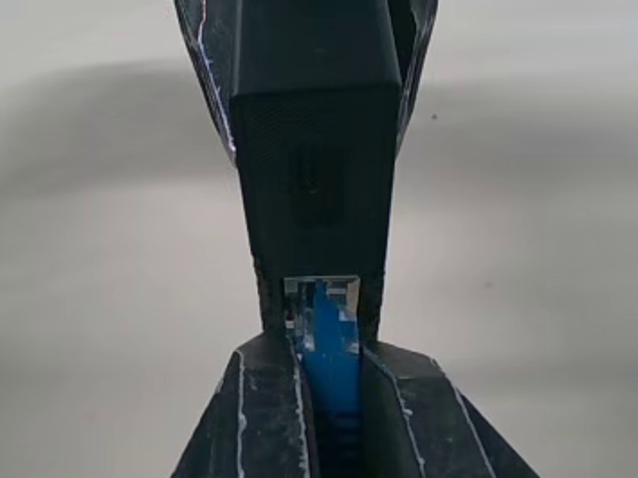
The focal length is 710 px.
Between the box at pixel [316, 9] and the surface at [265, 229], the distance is 0.026 m.
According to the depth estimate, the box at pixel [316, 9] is 0.082 m from the camera.
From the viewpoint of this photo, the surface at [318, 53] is 0.078 m away.
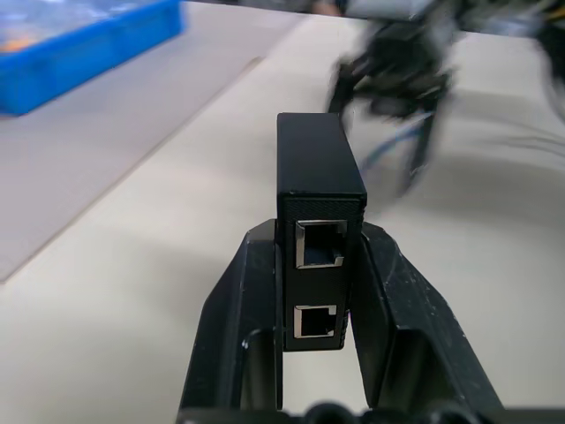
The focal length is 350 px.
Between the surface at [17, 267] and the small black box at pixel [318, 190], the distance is 0.233 m.
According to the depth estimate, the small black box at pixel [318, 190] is 0.074 m from the camera.
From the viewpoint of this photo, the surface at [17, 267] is 0.220 m away.
